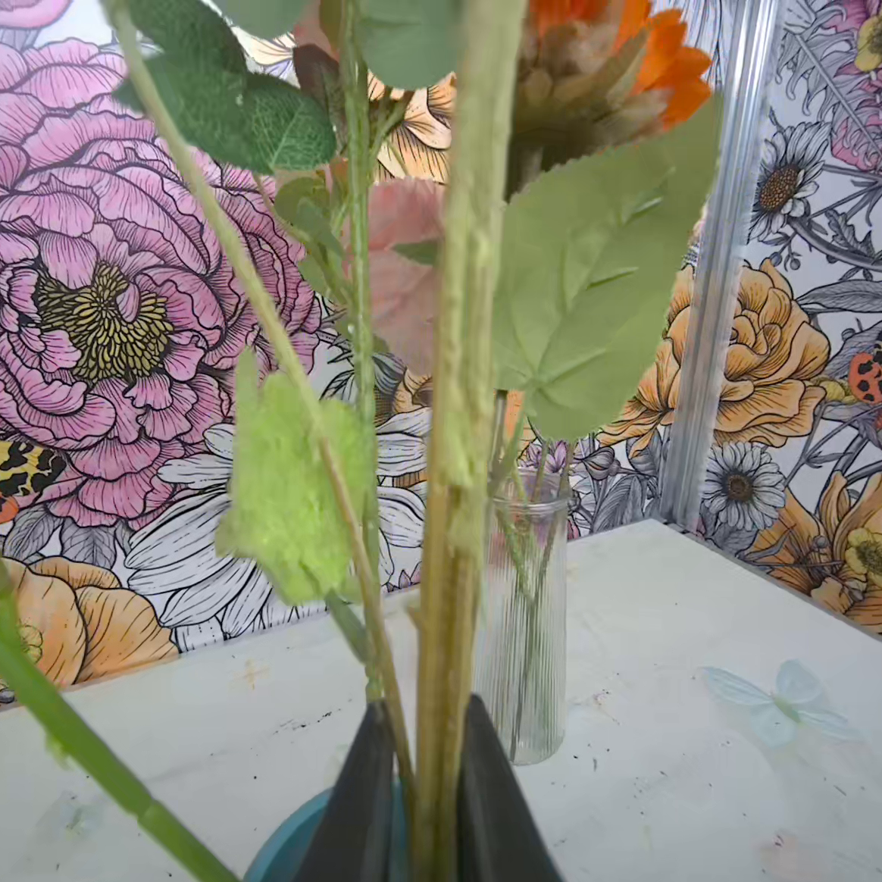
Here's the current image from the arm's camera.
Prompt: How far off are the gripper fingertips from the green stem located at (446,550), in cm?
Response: 4.4 centimetres

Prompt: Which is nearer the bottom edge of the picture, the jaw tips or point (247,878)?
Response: point (247,878)

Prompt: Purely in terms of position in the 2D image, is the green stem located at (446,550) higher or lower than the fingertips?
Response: higher

